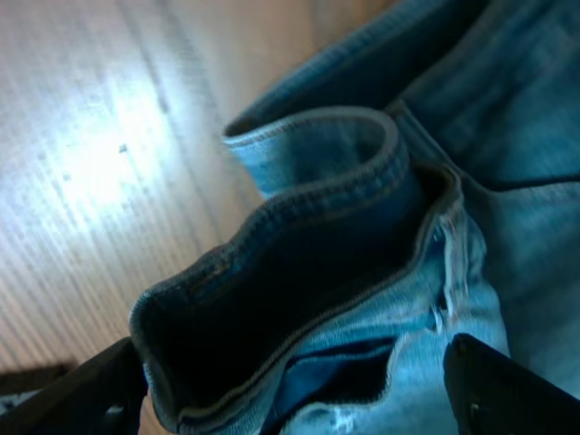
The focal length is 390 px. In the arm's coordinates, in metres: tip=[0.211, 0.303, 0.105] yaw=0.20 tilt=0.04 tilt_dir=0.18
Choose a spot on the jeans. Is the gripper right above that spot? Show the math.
Jeans: pixel (459, 151)
Going straight down, the gripper lands at: (287, 183)
Gap right in the image: about 0.082 m
Gap up in the image: about 0.018 m
Image right, in the arm's axes = (cos(yaw), sin(yaw)) = (cos(0.20), sin(0.20)) = (0.980, 0.199)
Image up, in the arm's axes = (-sin(yaw), cos(yaw)) = (-0.199, 0.980)
Move = gap right * image right + gap up * image up = 0.082 * (0.980, 0.199) + 0.018 * (-0.199, 0.980) = (0.077, 0.034) m
Goal = tip + move = (0.211, 0.303) + (0.077, 0.034) = (0.288, 0.337) m
Length of the move = sqrt(0.077^2 + 0.034^2) = 0.084 m
Lined up (within 0.02 m)? 0.084 >= 0.02, so no
